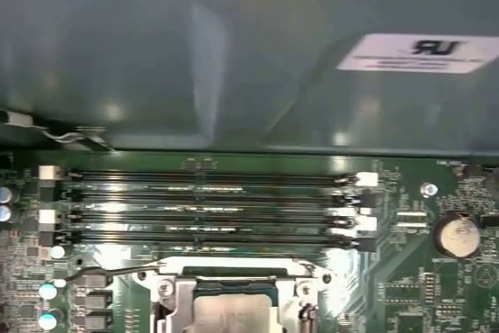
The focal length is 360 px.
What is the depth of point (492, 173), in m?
0.179
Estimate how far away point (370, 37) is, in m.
0.066
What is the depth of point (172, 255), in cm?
18.1
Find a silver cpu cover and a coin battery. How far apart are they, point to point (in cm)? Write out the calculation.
Silver cpu cover: pixel (164, 325), depth ~ 17.6 cm
Coin battery: pixel (456, 235), depth ~ 17.7 cm
Offset across the image ~ 15.3 cm
Depth offset = 17.7 - 17.6 = 0.1 cm
Straight-line distance = sqrt(offset across the image**2 + depth offset**2) = sqrt(15.3**2 + 0.1**2) = 15.3 cm
